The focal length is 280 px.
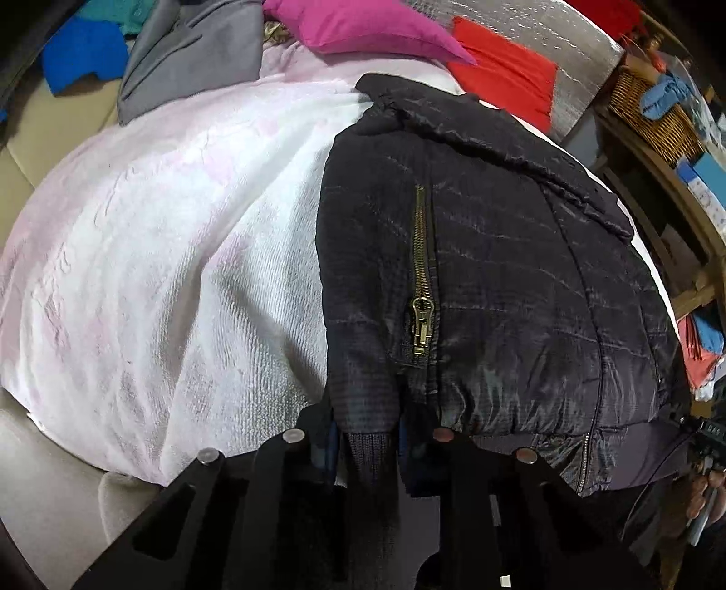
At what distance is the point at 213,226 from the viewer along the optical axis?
160 mm

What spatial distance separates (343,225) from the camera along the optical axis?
147 mm

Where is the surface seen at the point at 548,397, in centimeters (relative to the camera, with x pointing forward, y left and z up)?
(13.8, -11.6, -5.3)

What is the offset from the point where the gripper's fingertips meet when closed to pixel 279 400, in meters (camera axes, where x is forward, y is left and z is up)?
(-0.015, 0.036, -0.005)

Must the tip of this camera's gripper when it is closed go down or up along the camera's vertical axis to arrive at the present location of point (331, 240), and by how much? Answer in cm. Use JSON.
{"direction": "up", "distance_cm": 7.1}

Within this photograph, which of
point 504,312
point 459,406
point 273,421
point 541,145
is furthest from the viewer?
point 541,145

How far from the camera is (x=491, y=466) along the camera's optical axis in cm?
6.2

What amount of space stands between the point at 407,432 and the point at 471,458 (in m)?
0.02

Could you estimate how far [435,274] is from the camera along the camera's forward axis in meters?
0.16

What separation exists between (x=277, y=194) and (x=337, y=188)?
56mm

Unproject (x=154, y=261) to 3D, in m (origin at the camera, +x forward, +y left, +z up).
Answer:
(0.151, 0.144, 0.035)

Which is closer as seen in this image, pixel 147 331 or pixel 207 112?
pixel 147 331

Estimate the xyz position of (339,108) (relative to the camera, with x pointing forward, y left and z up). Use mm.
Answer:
(284, 28, 257)

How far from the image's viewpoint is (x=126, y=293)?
0.458 ft

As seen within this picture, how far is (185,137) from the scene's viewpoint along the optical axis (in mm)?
225

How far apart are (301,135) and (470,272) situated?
0.687 ft

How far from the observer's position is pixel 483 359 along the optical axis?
0.14 meters

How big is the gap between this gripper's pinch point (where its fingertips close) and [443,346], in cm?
4.7

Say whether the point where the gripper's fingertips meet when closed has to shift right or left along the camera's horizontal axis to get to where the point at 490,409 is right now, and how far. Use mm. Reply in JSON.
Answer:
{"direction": "right", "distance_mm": 69}

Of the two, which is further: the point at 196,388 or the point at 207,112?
the point at 207,112

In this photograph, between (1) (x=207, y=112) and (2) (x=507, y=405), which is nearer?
(2) (x=507, y=405)

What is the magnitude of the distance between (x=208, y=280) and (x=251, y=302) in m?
0.03

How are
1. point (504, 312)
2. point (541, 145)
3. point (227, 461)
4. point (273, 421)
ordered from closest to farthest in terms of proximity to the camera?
point (227, 461) < point (273, 421) < point (504, 312) < point (541, 145)

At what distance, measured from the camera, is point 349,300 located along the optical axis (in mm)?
118

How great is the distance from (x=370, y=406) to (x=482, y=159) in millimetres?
297

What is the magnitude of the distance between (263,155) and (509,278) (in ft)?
0.73

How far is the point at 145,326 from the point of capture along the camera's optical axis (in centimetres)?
12.9
